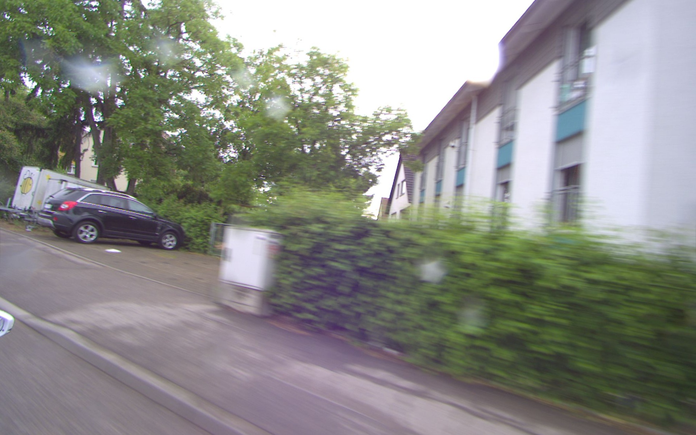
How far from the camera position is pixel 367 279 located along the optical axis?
186 inches

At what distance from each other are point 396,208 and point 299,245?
31.4 m

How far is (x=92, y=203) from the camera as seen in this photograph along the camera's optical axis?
37.4 ft

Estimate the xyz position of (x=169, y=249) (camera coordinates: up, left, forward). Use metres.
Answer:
(-0.80, 6.79, 13.48)

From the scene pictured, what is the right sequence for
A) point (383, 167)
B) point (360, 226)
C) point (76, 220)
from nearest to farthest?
point (360, 226) → point (76, 220) → point (383, 167)

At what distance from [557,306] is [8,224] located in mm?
18123

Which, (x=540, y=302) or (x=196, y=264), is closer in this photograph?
(x=540, y=302)

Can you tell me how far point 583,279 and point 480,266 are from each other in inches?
39.4

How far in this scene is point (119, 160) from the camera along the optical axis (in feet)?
67.0

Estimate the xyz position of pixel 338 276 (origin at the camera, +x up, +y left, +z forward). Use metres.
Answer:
(-0.66, 0.15, 5.00)

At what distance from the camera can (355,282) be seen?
4796mm

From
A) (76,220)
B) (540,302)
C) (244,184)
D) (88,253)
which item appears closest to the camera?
(540,302)

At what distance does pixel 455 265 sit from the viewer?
13.5 ft

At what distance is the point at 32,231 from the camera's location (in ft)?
39.9

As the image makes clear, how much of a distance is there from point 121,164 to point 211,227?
857 centimetres

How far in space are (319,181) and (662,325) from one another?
13.5 metres

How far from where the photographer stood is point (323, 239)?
16.5ft

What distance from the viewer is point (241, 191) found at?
16563 millimetres

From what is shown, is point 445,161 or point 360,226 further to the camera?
point 445,161

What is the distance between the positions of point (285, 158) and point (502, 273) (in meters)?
12.7

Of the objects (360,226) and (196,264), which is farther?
(196,264)

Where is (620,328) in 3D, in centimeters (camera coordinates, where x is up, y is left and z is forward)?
(-94, -260, 344)

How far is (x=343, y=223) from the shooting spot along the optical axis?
516 centimetres
